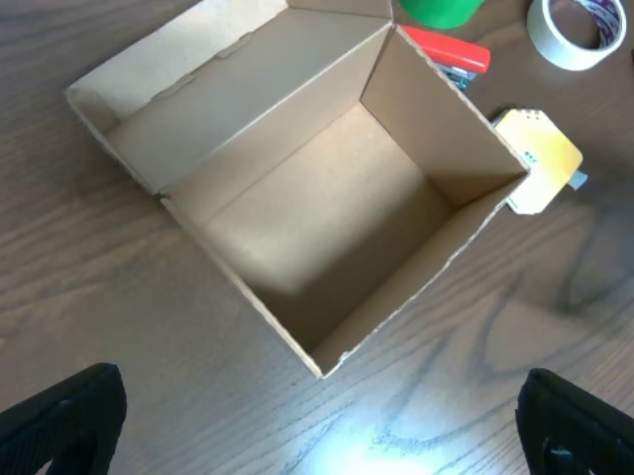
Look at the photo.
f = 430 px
[INFO] camera range to the point at (222, 149): 255mm
[INFO] camera range to the point at (311, 235): 350mm
[INFO] camera range to the point at (222, 304): 330mm
[INFO] camera range to the point at (425, 126): 327mm
[INFO] camera range to the point at (465, 176): 331mm
